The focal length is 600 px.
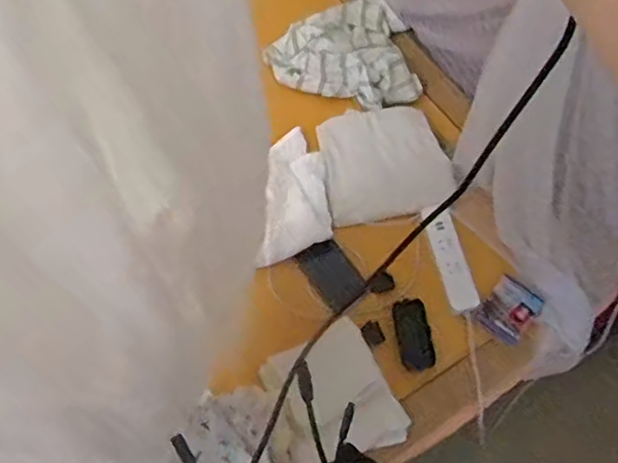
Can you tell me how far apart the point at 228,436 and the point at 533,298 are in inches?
19.82

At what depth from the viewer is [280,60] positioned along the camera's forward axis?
3.763ft

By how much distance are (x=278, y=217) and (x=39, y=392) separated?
2.246ft

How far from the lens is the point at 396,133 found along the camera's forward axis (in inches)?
42.03

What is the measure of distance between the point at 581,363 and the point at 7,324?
2.747 ft

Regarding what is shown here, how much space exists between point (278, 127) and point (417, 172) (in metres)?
0.286

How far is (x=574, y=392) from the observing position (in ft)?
2.917

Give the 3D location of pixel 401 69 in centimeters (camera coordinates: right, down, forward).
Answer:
(16.9, -29.5, 110.2)

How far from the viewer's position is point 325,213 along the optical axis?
102.6 cm

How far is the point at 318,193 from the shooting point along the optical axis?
104.0 centimetres

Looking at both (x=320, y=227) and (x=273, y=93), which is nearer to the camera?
(x=320, y=227)

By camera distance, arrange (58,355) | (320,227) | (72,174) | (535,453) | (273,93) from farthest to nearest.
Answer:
1. (273,93)
2. (320,227)
3. (535,453)
4. (58,355)
5. (72,174)

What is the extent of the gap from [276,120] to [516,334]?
0.577 metres

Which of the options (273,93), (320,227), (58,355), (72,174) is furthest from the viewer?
(273,93)

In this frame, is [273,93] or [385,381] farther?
[273,93]

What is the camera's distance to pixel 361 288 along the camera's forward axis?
990mm

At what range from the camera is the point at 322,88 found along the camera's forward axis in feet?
3.662

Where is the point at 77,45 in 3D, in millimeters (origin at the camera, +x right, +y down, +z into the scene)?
(-102, -82, 267)

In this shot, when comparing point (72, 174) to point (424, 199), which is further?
point (424, 199)

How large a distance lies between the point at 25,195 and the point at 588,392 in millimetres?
856

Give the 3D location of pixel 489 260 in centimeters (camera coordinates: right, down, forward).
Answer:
(29.6, 4.8, 98.7)

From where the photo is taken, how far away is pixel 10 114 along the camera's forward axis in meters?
0.244

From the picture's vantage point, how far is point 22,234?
27.1 centimetres
